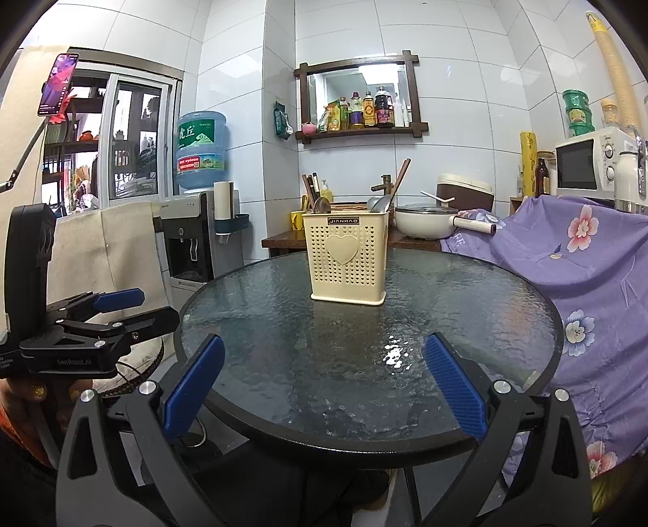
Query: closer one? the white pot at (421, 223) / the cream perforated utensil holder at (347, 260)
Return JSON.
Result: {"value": "cream perforated utensil holder"}
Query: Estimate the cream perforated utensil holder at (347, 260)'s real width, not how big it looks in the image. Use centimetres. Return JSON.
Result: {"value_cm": 13.5}
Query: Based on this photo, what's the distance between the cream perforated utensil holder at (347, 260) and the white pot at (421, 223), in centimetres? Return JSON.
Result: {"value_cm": 62.6}
